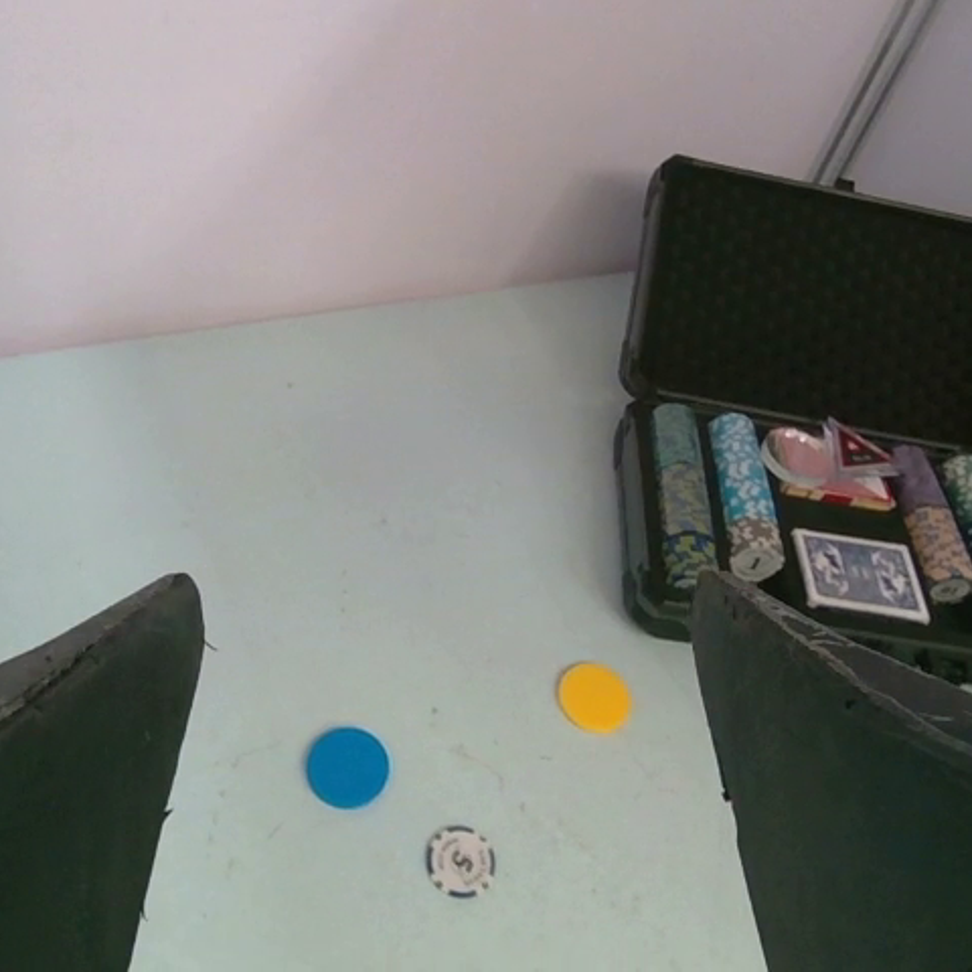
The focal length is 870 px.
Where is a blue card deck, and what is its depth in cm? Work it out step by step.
Position in the image: (861, 570)
Edges: (800, 567), (918, 583)
Apparent span = sqrt((918 - 800)^2 + (583 - 567)^2) = 119 px
Physical span: about 9.1 cm
Depth = focal length * physical span / apparent span = 870 * 9.1 / 119 = 66.5 cm
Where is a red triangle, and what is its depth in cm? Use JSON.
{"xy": [857, 460], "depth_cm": 70.8}
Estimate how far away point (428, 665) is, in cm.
58.7
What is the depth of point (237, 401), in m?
0.714
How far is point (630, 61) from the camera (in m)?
0.749
